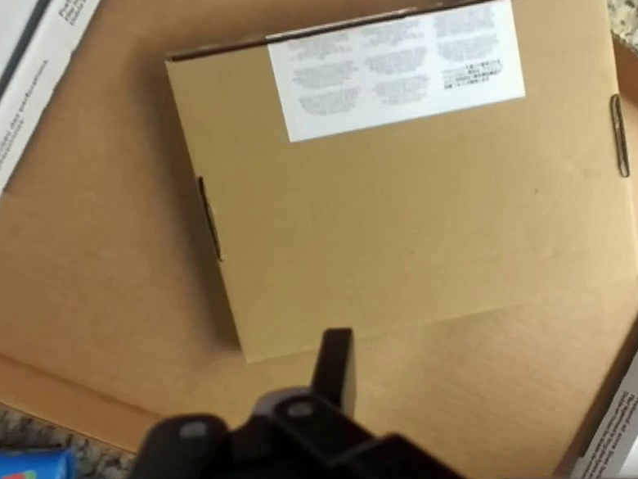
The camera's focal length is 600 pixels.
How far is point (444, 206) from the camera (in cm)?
32.6
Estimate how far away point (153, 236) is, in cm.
33.3
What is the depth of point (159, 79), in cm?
32.4
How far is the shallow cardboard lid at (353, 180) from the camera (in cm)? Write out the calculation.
Real size ≈ 22.0 cm
Opposite edges: (208, 209), (612, 130)
Size in the image = √((612 − 208)² + (209 − 130)²) = 412 px
Distance from the camera = focal length × real size / size in the image = 600 × 22.0 / 412 = 32.0 cm
